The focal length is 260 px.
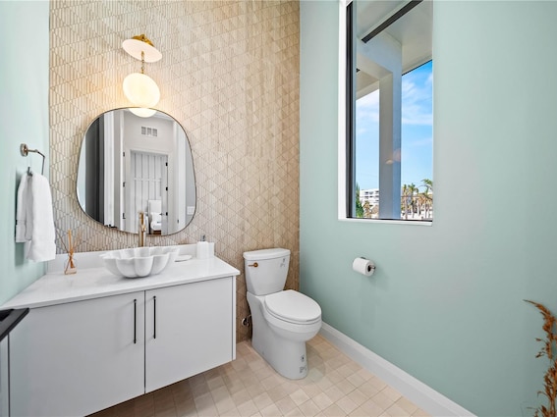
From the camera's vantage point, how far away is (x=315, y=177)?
2.22 m

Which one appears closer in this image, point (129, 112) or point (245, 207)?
point (129, 112)

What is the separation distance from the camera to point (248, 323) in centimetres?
211

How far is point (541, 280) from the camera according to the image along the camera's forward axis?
0.97m

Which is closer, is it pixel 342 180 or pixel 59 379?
pixel 59 379

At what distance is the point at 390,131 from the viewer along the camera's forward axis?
1805 mm

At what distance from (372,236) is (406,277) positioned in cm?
33

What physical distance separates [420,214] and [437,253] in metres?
0.32

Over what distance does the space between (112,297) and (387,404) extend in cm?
155

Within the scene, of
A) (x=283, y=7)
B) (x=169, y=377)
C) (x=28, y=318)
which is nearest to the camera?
(x=28, y=318)

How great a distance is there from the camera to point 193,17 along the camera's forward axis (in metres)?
1.91

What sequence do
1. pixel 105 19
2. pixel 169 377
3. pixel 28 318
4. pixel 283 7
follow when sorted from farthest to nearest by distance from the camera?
pixel 283 7
pixel 105 19
pixel 169 377
pixel 28 318

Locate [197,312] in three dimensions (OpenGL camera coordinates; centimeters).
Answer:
(-43, -56, -140)

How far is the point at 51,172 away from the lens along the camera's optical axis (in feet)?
5.00

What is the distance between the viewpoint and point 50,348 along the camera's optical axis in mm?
1102

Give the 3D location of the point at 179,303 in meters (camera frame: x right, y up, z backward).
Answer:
(-0.51, -0.49, -1.35)

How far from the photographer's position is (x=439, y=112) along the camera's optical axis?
1.31 meters

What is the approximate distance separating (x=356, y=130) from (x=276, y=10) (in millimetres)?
1301

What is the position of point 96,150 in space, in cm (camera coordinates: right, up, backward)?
(-112, 36, -165)

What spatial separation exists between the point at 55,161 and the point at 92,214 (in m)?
0.35

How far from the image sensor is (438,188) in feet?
4.30

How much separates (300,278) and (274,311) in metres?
0.79
